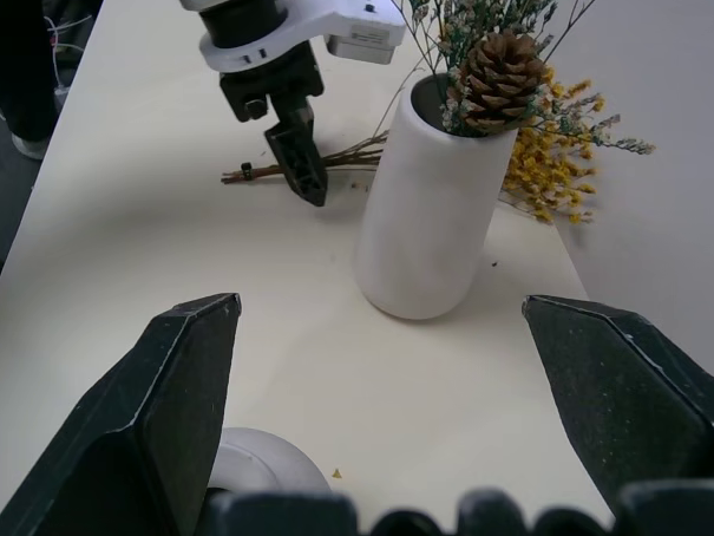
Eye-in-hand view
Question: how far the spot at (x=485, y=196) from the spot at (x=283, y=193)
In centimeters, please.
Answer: 17.3

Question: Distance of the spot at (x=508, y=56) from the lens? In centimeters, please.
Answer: 17.4

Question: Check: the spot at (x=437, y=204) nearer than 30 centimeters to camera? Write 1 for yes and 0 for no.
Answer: 1

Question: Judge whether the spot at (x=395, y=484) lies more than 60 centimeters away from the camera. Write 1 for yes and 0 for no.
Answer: 0

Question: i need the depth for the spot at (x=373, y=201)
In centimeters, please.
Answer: 25.7

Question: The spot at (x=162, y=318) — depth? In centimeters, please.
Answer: 7.6

